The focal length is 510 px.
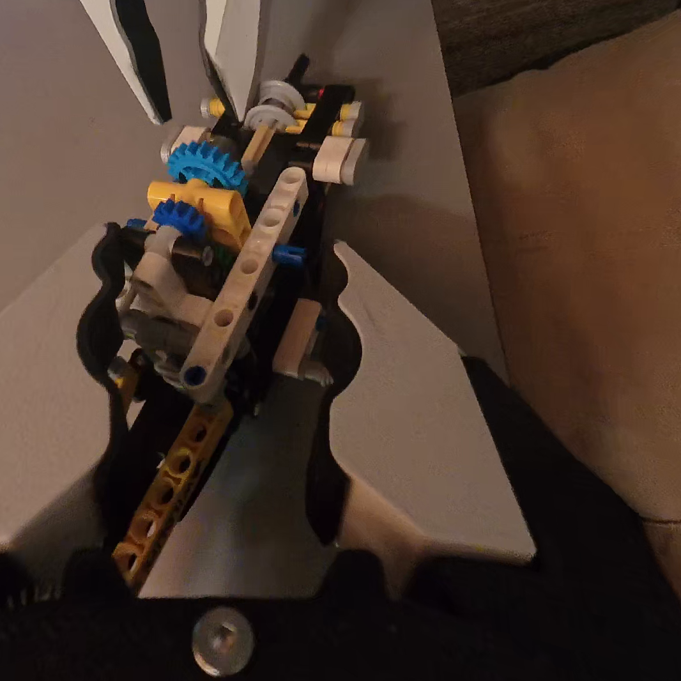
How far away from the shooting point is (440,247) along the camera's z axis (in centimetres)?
16.9

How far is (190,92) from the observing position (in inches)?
7.99

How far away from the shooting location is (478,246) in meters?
0.168

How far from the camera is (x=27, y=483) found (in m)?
0.064

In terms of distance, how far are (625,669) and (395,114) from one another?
16.7 centimetres

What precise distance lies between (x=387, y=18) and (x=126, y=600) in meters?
0.213

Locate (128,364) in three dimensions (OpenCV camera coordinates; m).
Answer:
(-0.054, 0.006, 0.122)

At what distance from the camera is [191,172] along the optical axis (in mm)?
124

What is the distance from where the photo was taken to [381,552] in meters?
0.074

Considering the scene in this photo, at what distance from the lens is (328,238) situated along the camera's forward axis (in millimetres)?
176

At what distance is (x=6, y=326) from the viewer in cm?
8.6

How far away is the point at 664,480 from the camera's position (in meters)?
0.181

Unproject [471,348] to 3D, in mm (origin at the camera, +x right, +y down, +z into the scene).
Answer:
(35, 1, 160)

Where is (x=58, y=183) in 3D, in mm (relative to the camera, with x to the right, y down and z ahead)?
(-125, -70, 201)
